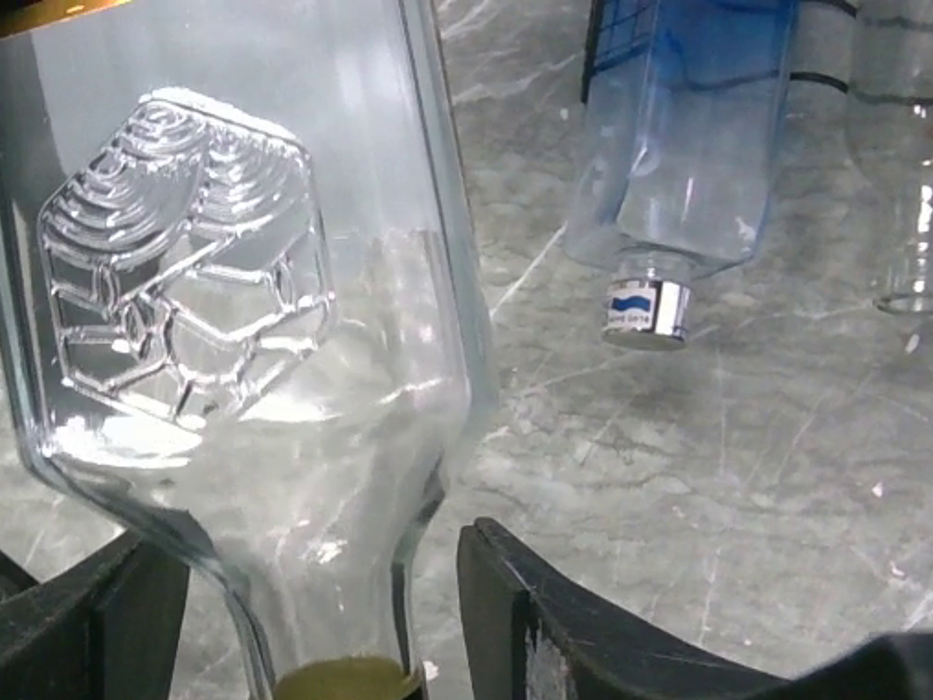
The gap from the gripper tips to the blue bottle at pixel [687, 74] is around 10.0 inches.
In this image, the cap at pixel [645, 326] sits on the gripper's right.
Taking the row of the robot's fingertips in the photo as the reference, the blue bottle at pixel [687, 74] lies above it.
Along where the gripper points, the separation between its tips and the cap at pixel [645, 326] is 5.9 inches.
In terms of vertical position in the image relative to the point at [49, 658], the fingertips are further up.
